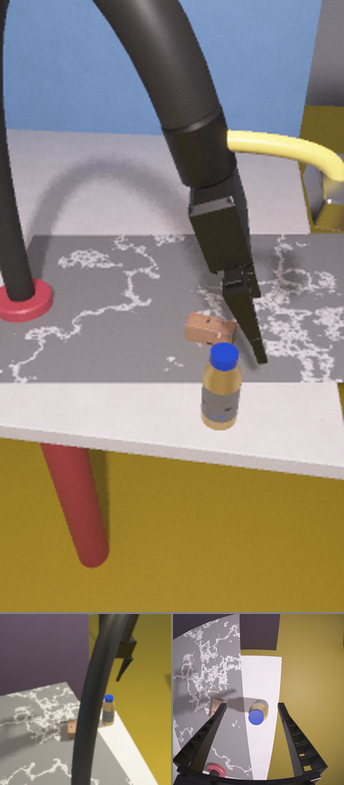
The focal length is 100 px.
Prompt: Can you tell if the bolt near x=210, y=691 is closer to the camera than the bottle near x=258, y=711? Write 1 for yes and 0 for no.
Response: 0

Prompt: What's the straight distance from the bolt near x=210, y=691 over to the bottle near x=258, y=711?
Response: about 19.8 centimeters

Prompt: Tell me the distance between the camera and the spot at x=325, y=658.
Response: about 105.5 centimeters

